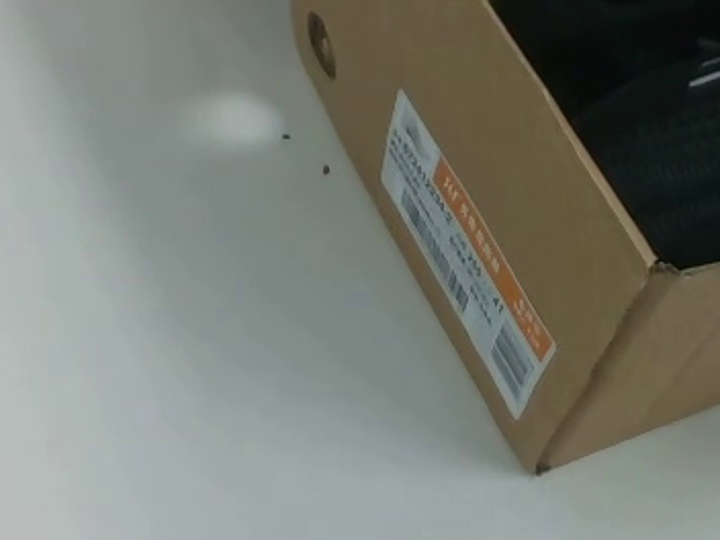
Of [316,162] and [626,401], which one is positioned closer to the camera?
[626,401]

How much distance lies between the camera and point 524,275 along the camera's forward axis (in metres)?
0.376

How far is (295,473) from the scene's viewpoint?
0.408m

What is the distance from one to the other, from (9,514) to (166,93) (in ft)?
0.604

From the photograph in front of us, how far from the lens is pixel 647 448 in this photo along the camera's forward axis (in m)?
0.430

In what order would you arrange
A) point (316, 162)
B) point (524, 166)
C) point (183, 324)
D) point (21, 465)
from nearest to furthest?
point (524, 166) → point (21, 465) → point (183, 324) → point (316, 162)

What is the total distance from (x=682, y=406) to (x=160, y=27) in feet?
0.841

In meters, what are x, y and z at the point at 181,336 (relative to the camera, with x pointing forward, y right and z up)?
(0.433, -0.062, -0.023)

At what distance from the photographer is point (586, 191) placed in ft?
1.092

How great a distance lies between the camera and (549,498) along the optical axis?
0.414 m

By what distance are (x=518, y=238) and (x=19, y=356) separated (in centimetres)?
17.3

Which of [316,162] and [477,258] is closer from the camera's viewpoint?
[477,258]

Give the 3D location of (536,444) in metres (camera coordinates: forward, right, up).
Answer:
(0.404, 0.058, -0.058)

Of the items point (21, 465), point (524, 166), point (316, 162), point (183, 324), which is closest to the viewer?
point (524, 166)

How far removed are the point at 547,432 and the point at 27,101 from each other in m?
0.237

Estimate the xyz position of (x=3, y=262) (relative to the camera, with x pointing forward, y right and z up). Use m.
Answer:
(0.441, -0.124, 0.002)

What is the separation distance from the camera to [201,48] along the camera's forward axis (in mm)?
511

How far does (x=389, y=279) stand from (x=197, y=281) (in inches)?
2.75

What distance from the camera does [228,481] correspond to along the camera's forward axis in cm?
40.3

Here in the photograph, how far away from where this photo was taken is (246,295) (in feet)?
1.462

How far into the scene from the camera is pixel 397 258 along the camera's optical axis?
0.463 meters

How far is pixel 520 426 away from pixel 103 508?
13.8 centimetres

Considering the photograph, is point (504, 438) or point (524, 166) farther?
point (504, 438)
